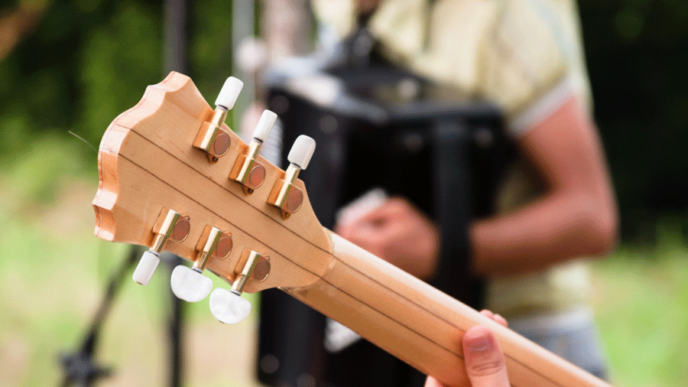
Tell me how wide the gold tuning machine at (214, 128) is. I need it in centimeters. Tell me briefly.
About 2.0 centimetres, judging by the image.
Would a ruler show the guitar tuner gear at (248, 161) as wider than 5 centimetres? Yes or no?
no
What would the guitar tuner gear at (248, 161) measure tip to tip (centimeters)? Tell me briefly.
5.7 centimetres.
